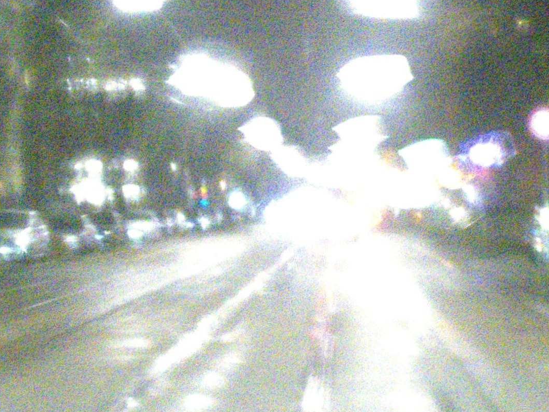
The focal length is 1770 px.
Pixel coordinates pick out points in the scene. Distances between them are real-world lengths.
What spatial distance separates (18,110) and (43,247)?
194 inches

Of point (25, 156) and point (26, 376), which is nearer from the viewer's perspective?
point (26, 376)

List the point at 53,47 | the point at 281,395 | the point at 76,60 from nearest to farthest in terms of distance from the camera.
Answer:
1. the point at 281,395
2. the point at 53,47
3. the point at 76,60

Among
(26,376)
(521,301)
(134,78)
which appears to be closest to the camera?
(26,376)

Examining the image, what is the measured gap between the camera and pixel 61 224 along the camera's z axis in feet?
169

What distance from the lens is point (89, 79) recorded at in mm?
58300

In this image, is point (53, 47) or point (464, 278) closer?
point (464, 278)

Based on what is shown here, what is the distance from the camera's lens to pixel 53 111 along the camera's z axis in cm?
5838

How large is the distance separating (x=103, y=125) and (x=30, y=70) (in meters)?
20.1

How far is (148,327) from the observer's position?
21.0m

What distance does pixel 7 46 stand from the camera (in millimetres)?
44220

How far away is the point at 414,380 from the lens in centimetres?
1549

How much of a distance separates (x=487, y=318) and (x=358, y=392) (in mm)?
22510

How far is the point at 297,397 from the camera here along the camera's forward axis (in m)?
14.0

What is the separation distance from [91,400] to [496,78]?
24.1 meters

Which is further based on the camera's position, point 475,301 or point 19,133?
point 19,133

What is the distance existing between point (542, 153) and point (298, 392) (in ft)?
76.0

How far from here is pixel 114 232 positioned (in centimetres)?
7069

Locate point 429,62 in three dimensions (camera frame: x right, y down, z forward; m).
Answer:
(3.22, -2.97, 36.79)

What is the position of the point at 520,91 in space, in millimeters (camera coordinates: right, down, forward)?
(5106, -2361, 36509)

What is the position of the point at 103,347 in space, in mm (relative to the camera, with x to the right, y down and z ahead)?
(-1801, 1469, 18656)

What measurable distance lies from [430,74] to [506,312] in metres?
5.16

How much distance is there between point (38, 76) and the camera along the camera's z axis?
156 ft
